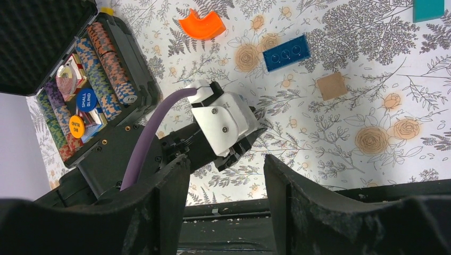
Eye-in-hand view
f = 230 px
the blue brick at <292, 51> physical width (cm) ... 3
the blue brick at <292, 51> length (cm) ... 6
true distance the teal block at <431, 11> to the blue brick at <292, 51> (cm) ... 16
